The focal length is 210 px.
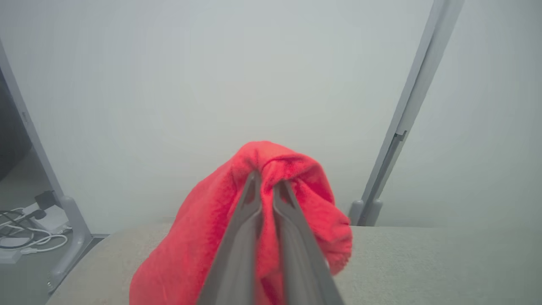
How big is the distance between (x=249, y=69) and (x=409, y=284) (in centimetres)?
52.7

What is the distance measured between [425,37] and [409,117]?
0.215 metres

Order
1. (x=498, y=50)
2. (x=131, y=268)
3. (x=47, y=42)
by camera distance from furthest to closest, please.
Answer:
(x=498, y=50), (x=47, y=42), (x=131, y=268)

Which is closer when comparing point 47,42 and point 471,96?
point 47,42

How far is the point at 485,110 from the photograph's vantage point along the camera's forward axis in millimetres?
601

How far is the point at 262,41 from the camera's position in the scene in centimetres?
48.7

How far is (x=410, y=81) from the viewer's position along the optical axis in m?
0.562

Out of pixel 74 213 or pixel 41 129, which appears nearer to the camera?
pixel 41 129

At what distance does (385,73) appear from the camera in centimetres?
54.4

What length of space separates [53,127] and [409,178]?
1087 mm

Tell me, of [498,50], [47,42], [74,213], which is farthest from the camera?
[74,213]

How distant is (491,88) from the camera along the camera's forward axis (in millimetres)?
572

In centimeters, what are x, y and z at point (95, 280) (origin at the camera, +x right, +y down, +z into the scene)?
(-26.3, 19.9, 30.3)

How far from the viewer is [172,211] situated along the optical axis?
705 mm

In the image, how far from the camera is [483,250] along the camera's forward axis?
40.5 centimetres

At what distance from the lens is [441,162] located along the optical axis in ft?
2.246

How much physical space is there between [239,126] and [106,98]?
341 millimetres

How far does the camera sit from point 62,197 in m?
0.648

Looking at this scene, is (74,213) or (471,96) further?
(74,213)

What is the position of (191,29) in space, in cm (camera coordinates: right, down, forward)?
(-17.5, -26.4, 46.1)

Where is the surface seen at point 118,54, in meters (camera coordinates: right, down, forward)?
(-0.348, -0.215, 0.473)

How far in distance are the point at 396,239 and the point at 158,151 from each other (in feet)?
2.058

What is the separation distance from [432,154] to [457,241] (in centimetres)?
32.9
